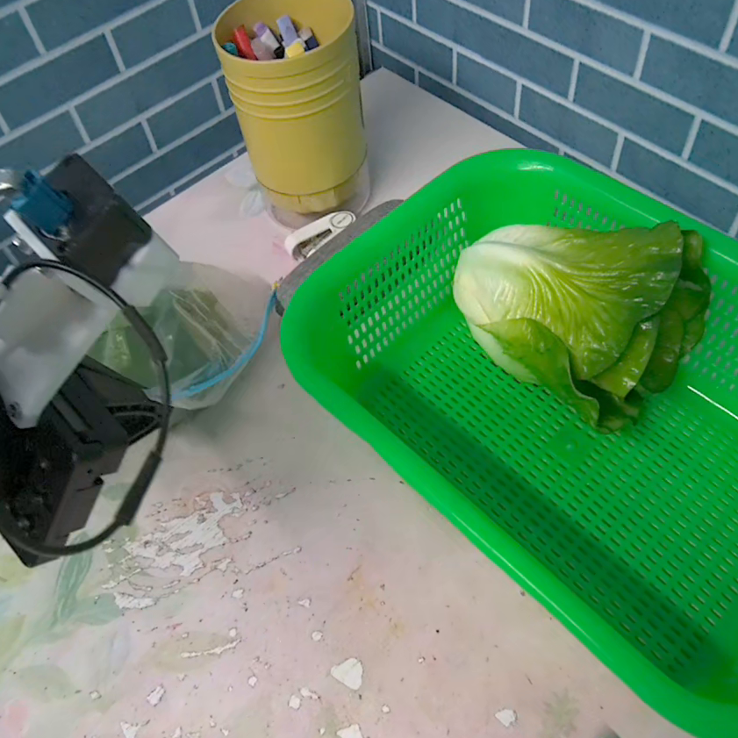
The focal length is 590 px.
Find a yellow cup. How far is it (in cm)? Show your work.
Pixel: (294, 97)
Edge pixels: (238, 118), (359, 83)
Size in pixels = sqrt((359 - 238)^2 + (118 - 83)^2) = 126 px
Actual size: about 10.5 cm
Depth = focal length * actual size / size in pixels = 590 * 10.5 / 126 = 49.2 cm
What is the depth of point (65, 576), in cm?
43.6
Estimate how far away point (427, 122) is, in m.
0.664
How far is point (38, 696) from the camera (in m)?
0.395
